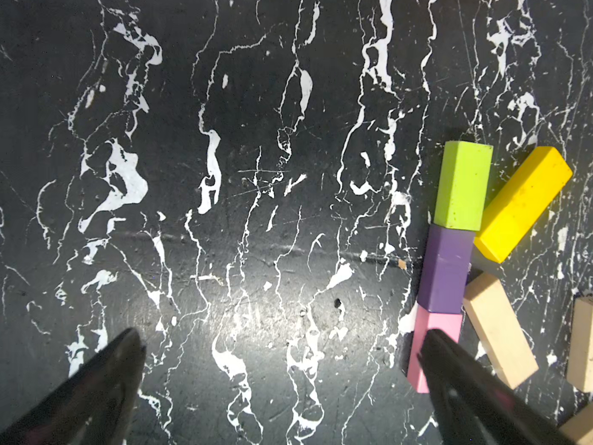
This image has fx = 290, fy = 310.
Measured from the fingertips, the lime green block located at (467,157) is 186mm away.
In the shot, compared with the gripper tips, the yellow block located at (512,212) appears higher.
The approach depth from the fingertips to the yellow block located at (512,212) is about 124mm.
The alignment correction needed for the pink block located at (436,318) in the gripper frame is 113mm to the right and 94mm down.
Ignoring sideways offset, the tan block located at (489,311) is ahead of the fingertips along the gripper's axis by 96mm.
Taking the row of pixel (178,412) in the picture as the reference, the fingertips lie above it.
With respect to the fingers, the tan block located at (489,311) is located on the right.
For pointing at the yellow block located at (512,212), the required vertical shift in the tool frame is down.
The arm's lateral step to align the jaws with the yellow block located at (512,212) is 173mm to the right.
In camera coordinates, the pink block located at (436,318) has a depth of 216mm.
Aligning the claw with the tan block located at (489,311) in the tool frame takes 159mm to the right and 96mm down.
